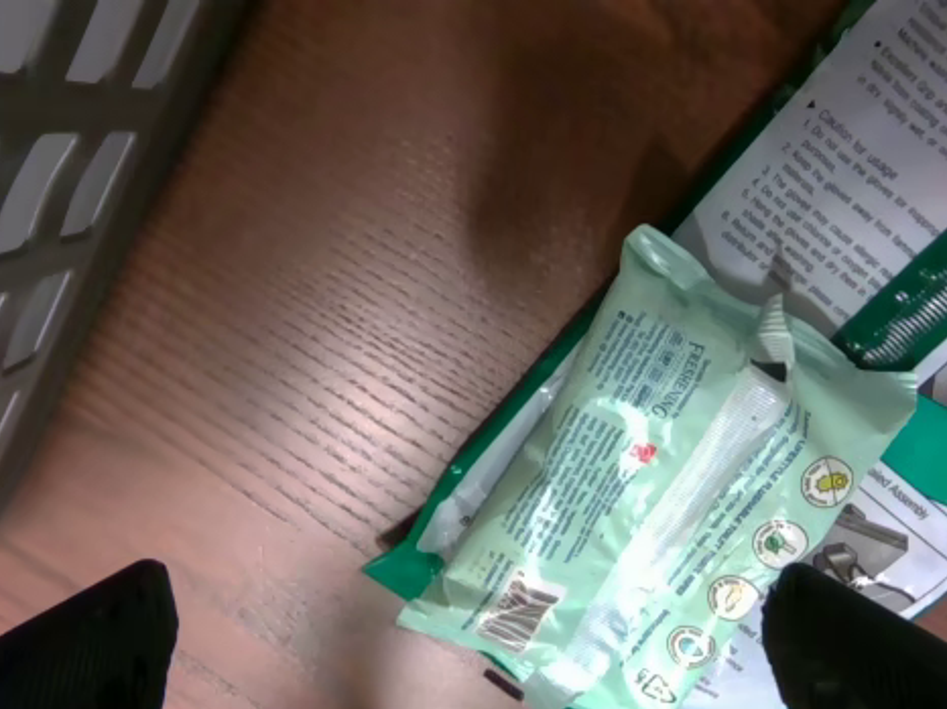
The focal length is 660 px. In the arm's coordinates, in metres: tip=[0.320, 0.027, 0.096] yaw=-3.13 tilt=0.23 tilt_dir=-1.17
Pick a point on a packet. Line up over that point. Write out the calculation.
Packet: at (714, 429)
Going straight down, the gripper lands at: (492, 390)
Offset right in the image ≈ 0.056 m
Offset up in the image ≈ 0.002 m
Image right, in the arm's axes = (cos(yaw), sin(yaw)) = (cos(-3.13), sin(-3.13)) = (-1.000, -0.012)
Image up, in the arm's axes = (-sin(yaw), cos(yaw)) = (0.012, -1.000)
Move = offset right × image right + offset up × image up = 0.056 × (-1.000, -0.012) + 0.002 × (0.012, -1.000) = (-0.056, -0.003) m
Target = tip + move = (0.320, 0.027) + (-0.056, -0.003) = (0.264, 0.024) m
Distance to move = √((-0.056)² + (-0.003)²) = 0.056 m
Already lined up (within 0.02 m)? 0.056 ≥ 0.02, so no
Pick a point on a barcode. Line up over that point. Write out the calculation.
Barcode: at (511, 622)
Going straight down, the gripper lands at: (492, 390)
Offset right in the image ≈ 0.008 m
Offset up in the image ≈ -0.056 m
Image right, in the arm's axes = (cos(yaw), sin(yaw)) = (cos(-3.13), sin(-3.13)) = (-1.000, -0.012)
Image up, in the arm's axes = (-sin(yaw), cos(yaw)) = (0.012, -1.000)
Move = offset right × image right + offset up × image up = 0.008 × (-1.000, -0.012) + (-0.056) × (0.012, -1.000) = (-0.009, 0.056) m
Target = tip + move = (0.320, 0.027) + (-0.009, 0.056) = (0.311, 0.083) m
Distance to move = √((-0.009)² + 0.056²) = 0.057 m
Already lined up (within 0.02 m)? 0.057 ≥ 0.02, so no
